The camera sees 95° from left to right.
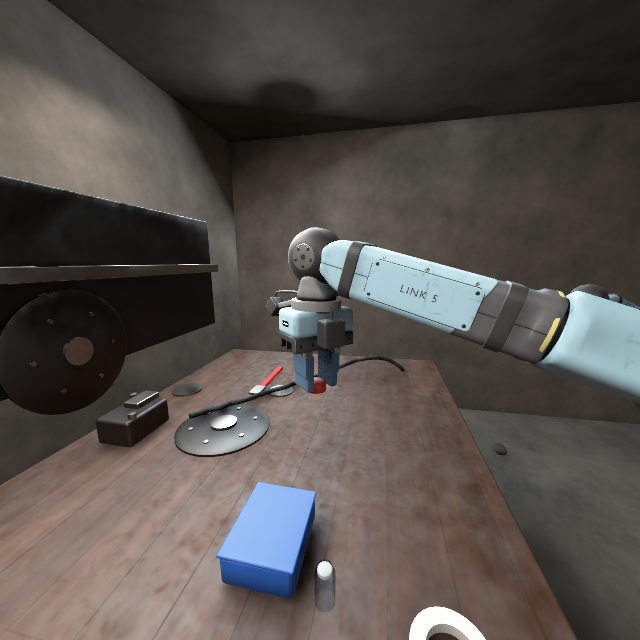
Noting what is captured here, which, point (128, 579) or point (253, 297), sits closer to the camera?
point (128, 579)

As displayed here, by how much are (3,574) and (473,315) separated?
933 millimetres

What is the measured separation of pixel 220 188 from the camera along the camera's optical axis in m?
2.57

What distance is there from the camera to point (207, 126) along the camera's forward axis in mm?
2355

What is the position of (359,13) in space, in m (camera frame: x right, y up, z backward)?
(0.177, 1.376, -1.307)

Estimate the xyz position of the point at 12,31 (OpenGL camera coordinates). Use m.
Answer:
(-1.183, 1.110, -1.120)

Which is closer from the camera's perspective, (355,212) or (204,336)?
(204,336)

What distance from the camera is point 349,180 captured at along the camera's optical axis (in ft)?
8.35

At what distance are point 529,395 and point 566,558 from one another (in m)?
1.49

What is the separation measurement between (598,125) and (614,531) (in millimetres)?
2632

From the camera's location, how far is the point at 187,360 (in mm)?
2206

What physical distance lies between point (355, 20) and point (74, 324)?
1.77 m

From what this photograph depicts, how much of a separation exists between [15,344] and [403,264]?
1149mm

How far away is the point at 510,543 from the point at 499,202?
247.5 centimetres

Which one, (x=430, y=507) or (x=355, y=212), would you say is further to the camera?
(x=355, y=212)

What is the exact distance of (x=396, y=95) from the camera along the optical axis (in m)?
1.95

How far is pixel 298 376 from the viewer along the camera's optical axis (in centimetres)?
42.0

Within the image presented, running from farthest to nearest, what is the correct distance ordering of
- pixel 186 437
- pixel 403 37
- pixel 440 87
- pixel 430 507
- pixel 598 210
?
1. pixel 598 210
2. pixel 440 87
3. pixel 403 37
4. pixel 186 437
5. pixel 430 507

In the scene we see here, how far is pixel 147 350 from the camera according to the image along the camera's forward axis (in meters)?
1.82

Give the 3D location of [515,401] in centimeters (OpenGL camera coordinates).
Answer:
(175.6, -73.2, -261.4)

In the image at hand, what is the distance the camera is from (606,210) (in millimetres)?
2211

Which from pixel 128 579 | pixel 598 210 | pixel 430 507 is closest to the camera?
pixel 128 579

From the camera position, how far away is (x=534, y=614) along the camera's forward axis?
48.3 cm
